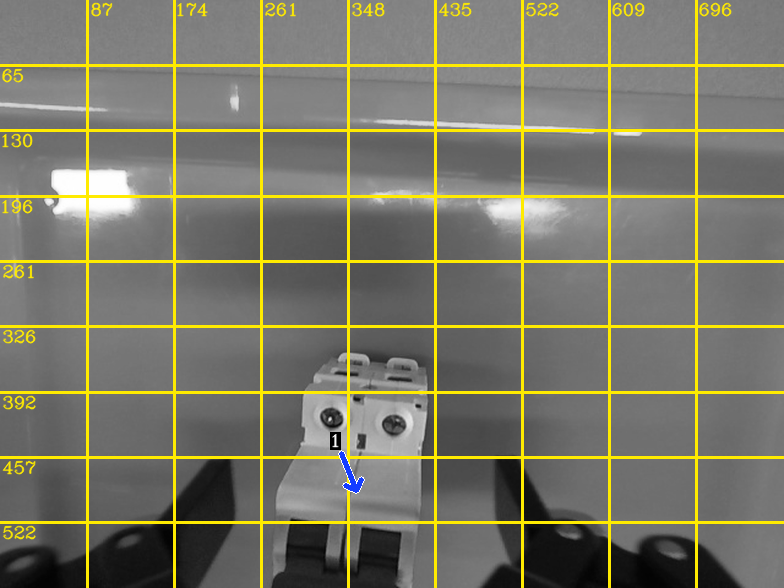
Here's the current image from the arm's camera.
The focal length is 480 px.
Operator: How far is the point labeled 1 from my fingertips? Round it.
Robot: 5 cm
